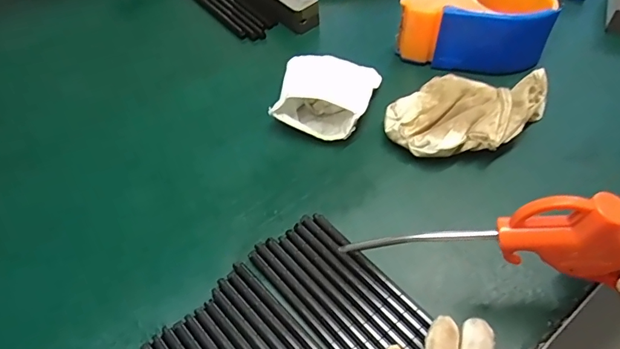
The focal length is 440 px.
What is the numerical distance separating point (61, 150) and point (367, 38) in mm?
331

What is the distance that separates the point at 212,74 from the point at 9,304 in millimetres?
270

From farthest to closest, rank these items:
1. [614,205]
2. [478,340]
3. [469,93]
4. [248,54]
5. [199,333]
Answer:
[248,54], [469,93], [199,333], [478,340], [614,205]

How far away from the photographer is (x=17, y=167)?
0.402m

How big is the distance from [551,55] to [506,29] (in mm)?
119

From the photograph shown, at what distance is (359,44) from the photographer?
1.551 feet

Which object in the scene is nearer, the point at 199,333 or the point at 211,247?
the point at 199,333

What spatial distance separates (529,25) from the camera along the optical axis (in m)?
0.391

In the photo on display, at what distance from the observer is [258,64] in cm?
46.1

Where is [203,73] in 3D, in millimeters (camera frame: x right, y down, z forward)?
(-112, -107, 461)

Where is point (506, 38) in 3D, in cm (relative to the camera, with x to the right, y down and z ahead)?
(18.0, -12.5, 40.0)

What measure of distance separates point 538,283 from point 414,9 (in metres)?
0.252

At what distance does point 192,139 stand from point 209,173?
46 millimetres

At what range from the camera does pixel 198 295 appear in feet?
1.007

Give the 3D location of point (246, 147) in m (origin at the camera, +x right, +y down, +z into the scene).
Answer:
(-0.057, -0.024, 0.387)

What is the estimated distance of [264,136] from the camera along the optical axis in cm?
39.1

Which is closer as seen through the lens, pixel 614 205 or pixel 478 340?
pixel 614 205

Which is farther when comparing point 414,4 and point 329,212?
point 414,4

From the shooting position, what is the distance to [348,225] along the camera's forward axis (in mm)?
330

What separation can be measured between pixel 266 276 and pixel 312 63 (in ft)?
0.674

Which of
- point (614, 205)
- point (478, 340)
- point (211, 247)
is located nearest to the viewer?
point (614, 205)

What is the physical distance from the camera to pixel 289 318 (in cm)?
29.0

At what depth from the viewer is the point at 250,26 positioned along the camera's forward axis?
19.04 inches
